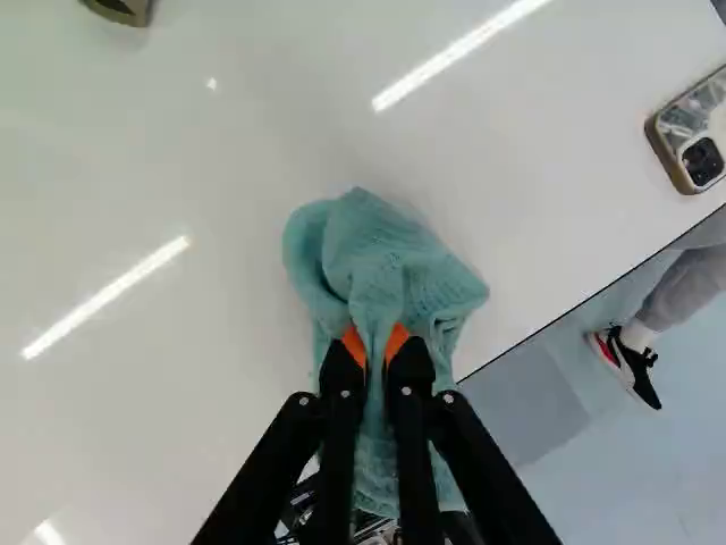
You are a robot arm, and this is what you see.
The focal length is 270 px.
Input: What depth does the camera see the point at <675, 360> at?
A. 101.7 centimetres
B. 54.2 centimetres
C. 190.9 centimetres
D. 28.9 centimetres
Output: A
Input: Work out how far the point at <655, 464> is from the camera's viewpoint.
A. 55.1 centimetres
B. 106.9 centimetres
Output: B
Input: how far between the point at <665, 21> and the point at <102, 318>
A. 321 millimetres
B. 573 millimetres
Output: B
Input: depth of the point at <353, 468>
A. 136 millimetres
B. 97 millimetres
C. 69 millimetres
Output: B
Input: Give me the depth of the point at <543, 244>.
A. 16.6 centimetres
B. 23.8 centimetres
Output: B
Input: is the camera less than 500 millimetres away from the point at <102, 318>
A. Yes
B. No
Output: A
